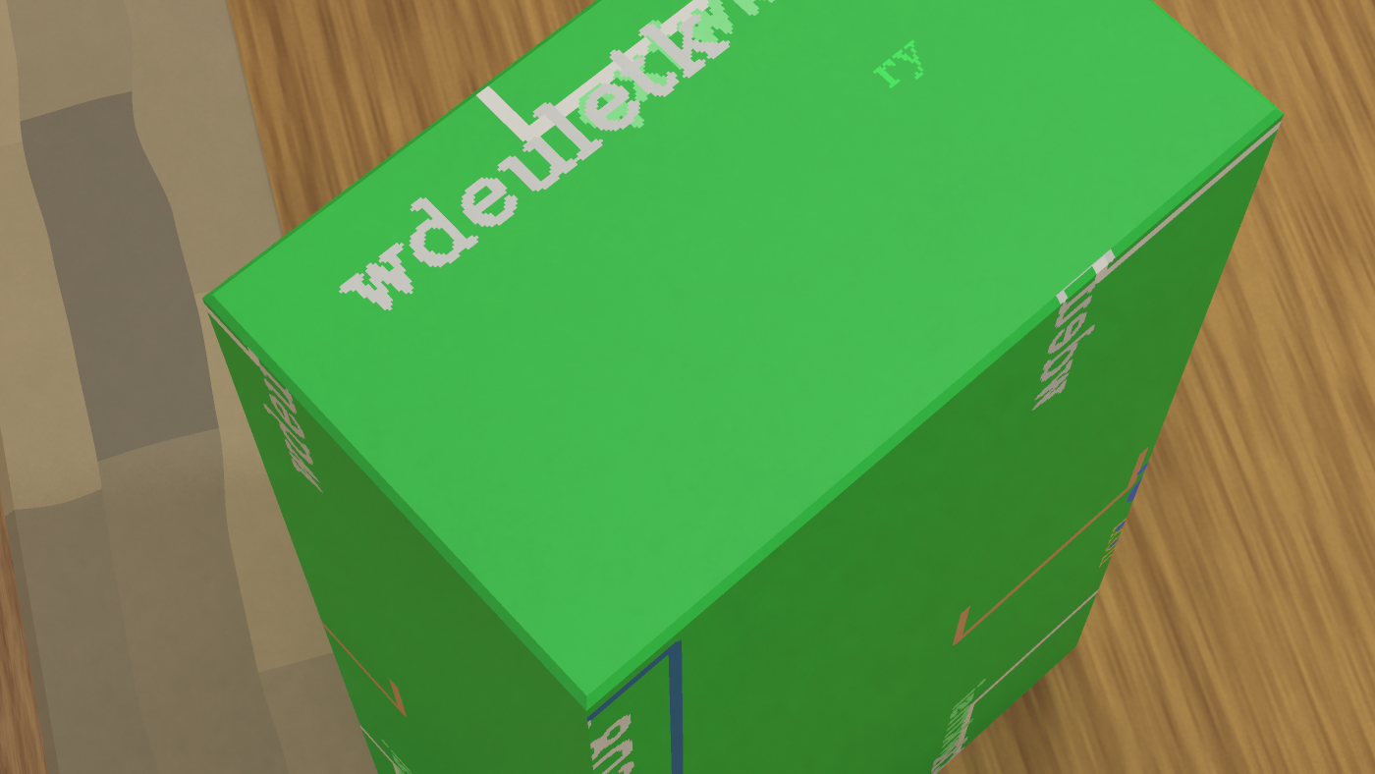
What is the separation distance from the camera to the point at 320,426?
9.88 inches

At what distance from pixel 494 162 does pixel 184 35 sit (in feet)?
0.691

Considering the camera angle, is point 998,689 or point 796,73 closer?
point 796,73

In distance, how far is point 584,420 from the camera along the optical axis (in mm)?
250

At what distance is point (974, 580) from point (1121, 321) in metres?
0.052

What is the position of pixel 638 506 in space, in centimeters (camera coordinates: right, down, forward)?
(-0.5, 1.1, 24.6)

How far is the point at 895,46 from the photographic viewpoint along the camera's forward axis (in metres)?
0.267

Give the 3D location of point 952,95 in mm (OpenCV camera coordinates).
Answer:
(26, -29, 265)

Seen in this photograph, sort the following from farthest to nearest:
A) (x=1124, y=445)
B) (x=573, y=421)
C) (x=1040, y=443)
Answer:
(x=1124, y=445) → (x=1040, y=443) → (x=573, y=421)

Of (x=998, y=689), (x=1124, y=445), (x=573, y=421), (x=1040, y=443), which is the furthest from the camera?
(x=998, y=689)

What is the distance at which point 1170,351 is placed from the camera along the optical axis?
1.002 ft

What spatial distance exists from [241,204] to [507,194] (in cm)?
19.2

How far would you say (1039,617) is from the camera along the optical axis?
368 mm

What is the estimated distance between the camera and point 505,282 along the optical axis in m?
0.256

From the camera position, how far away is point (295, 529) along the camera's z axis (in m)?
0.306

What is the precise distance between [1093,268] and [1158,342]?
0.044 meters

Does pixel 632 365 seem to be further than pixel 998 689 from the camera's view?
No

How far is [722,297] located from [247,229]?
0.202 m

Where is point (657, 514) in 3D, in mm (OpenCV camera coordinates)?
(-3, 12, 246)

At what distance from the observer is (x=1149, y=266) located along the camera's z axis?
27.0 cm

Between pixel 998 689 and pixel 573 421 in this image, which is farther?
pixel 998 689

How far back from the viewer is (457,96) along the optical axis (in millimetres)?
451

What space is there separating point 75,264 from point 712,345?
0.213 meters
